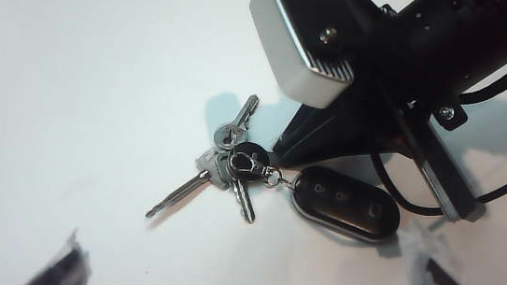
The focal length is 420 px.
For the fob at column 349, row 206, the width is 3.5 centimetres.
